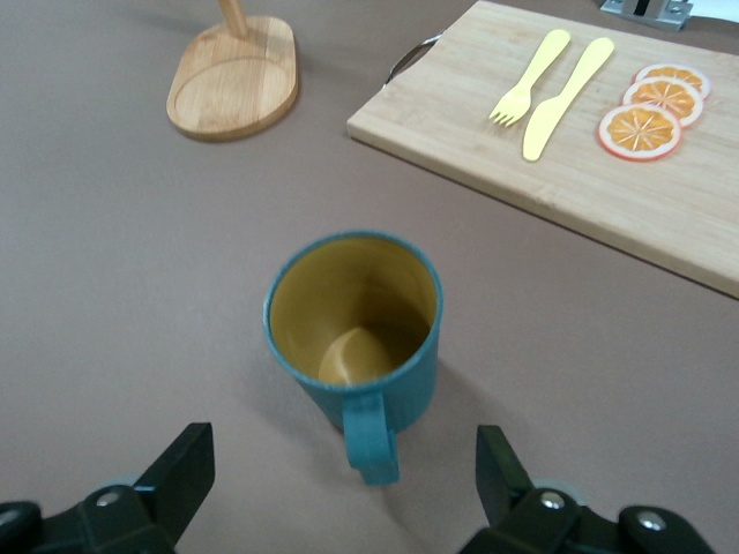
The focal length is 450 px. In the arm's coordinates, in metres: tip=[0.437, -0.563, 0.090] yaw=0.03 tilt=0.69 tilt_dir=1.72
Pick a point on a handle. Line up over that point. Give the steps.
Handle: at (371, 441)
Where the gripper would land: (355, 465)
Error right in the picture ≈ 0.007 m
Error up in the picture ≈ 0.008 m
Picture right, in the arm's axes = (cos(yaw), sin(yaw)) = (cos(0.03), sin(0.03)) = (1.000, 0.030)
Picture up, in the arm's axes = (-sin(yaw), cos(yaw)) = (-0.030, 1.000)
Move = error right × picture right + error up × picture up = 0.007 × (1.000, 0.030) + 0.008 × (-0.030, 1.000) = (0.007, 0.008) m
Target = tip + move = (0.437, -0.563) + (0.007, 0.008) = (0.444, -0.555) m
Length of the move = √(0.007² + 0.008²) = 0.011 m
Lined up already (within 0.02 m)? 0.011 < 0.02, so yes
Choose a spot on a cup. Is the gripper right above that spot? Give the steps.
Cup: at (355, 302)
Where the gripper would land: (355, 465)
Error right in the picture ≈ -0.006 m
Error up in the picture ≈ 0.099 m
Picture right, in the arm's axes = (cos(yaw), sin(yaw)) = (cos(0.03), sin(0.03)) = (1.000, 0.030)
Picture up, in the arm's axes = (-sin(yaw), cos(yaw)) = (-0.030, 1.000)
Move = error right × picture right + error up × picture up = -0.006 × (1.000, 0.030) + 0.099 × (-0.030, 1.000) = (-0.009, 0.099) m
Target = tip + move = (0.437, -0.563) + (-0.009, 0.099) = (0.428, -0.464) m
Length of the move = √((-0.009)² + 0.099²) = 0.099 m
Lined up (within 0.02 m)? 0.099 ≥ 0.02, so no
